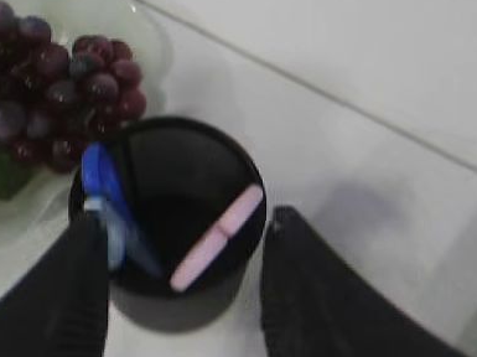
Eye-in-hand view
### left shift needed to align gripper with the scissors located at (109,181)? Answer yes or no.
yes

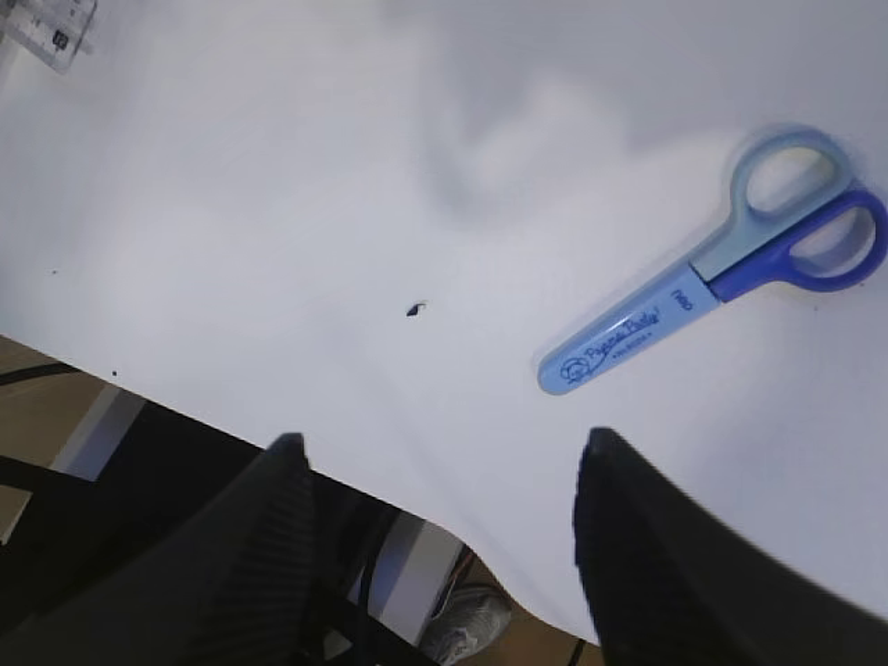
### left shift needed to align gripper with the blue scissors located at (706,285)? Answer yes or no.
no

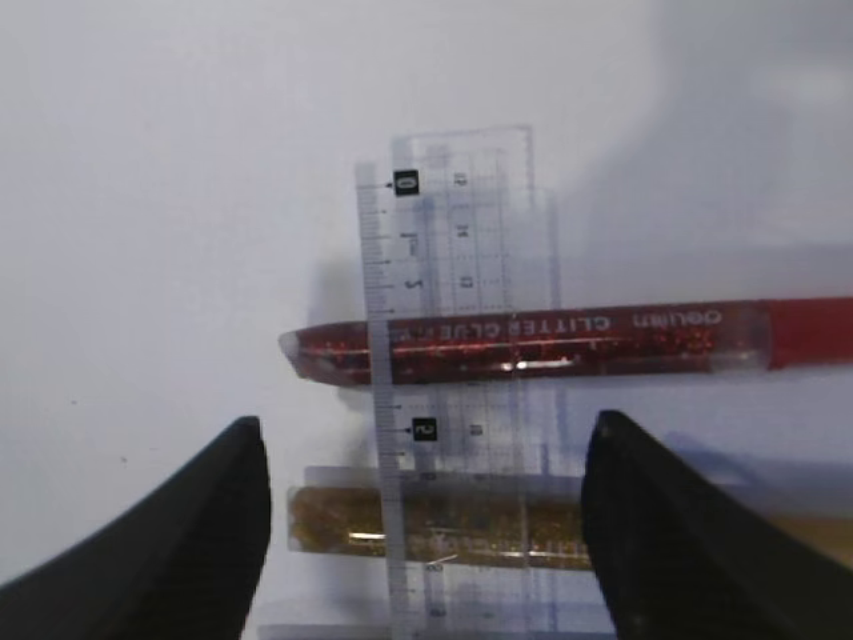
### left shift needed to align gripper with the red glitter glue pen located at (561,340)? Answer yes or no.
no

